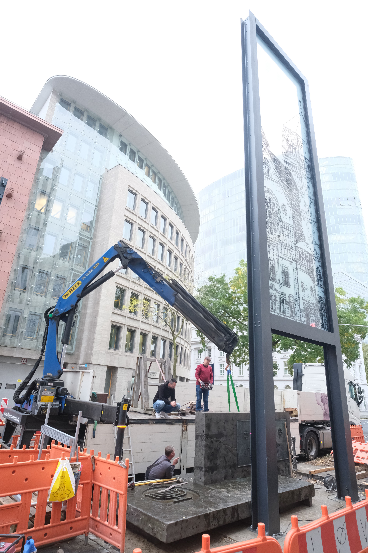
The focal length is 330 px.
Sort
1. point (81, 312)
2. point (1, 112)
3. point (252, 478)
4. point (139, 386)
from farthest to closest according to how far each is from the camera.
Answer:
point (81, 312), point (1, 112), point (139, 386), point (252, 478)

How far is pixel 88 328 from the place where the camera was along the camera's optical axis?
26.0 meters

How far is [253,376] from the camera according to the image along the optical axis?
528 centimetres

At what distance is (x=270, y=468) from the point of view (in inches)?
189

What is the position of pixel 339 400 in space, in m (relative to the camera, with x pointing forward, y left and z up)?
(6.90, -3.22, -2.55)

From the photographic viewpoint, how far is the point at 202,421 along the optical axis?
6.42m

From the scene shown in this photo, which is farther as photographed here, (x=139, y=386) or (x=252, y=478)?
(x=139, y=386)

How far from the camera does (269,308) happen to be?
5578mm

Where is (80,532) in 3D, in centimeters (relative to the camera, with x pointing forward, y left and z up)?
(448, 138, -343)

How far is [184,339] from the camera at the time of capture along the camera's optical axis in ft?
129

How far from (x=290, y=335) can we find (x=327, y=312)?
177 centimetres

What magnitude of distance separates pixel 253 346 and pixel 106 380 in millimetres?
23292

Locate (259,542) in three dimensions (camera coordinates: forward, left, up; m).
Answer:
(2.68, -0.61, -2.13)

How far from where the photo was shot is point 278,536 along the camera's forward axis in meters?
4.65

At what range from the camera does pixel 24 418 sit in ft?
26.1

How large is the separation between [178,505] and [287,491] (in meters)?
2.26

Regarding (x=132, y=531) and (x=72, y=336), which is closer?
(x=132, y=531)

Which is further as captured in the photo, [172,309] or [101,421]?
[172,309]

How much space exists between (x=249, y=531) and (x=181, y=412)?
5.04 m

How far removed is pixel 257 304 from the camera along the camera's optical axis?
18.2 ft

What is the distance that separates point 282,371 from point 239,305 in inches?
1475

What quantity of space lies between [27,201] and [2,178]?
1740 centimetres

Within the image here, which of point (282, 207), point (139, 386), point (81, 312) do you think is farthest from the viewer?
point (81, 312)
